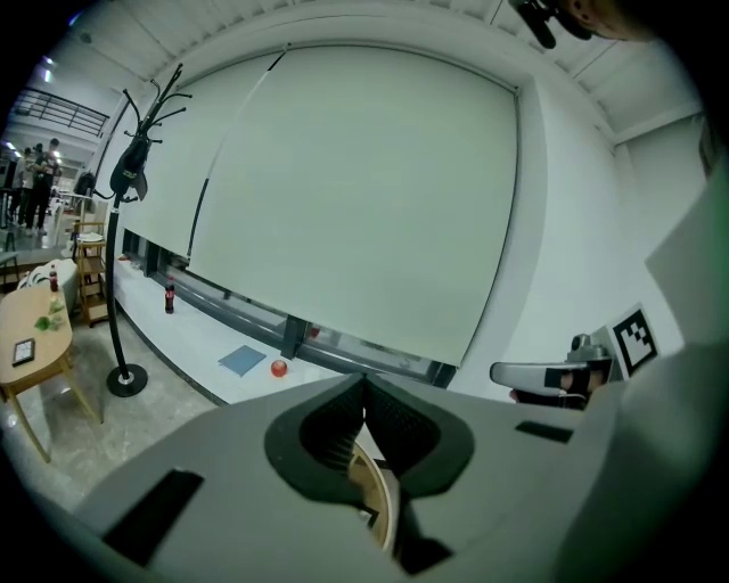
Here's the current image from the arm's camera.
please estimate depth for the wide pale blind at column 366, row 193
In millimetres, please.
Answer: 696 mm
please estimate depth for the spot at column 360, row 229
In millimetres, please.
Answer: 720 mm
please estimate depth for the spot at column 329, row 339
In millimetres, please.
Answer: 1152 mm
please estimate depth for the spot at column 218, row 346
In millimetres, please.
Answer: 734 mm
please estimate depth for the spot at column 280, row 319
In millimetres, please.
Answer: 1120 mm
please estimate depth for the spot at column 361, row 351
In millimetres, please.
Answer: 1152 mm
